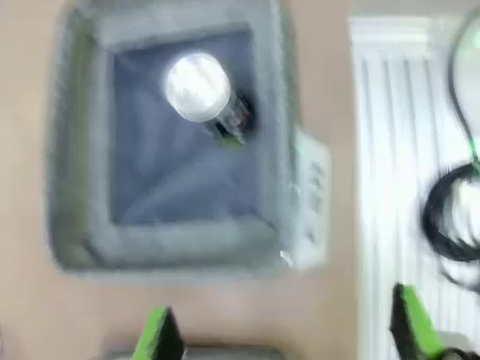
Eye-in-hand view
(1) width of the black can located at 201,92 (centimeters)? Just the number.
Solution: 4.1
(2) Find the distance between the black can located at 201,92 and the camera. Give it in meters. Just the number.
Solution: 0.266
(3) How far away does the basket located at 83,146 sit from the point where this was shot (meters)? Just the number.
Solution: 0.378
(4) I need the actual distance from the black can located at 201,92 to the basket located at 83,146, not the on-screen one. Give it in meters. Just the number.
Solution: 0.186
